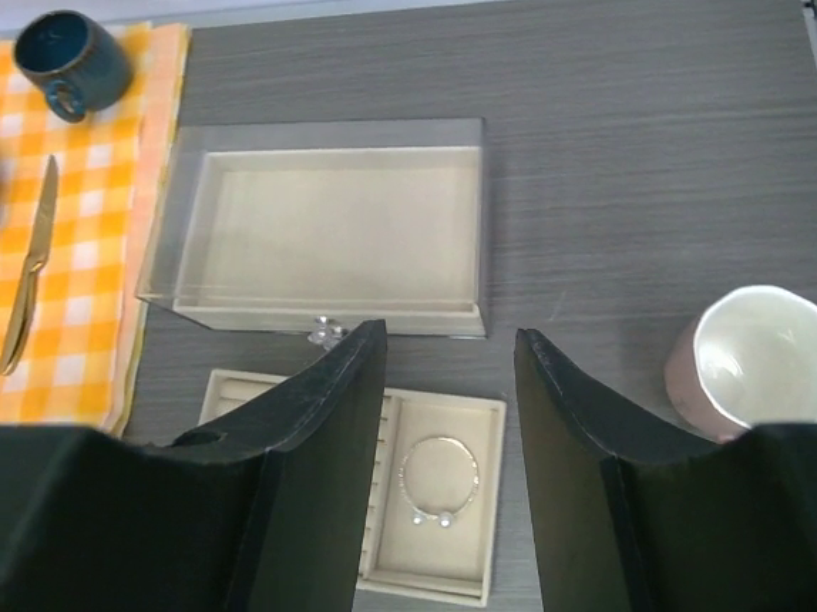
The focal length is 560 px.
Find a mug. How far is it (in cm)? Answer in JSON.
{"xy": [64, 53], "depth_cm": 54.7}
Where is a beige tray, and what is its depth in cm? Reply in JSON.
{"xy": [419, 561], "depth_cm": 38.8}
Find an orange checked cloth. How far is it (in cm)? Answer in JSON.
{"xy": [74, 376], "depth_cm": 46.4}
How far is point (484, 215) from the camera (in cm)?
39.3
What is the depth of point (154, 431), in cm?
44.6
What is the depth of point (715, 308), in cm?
31.6
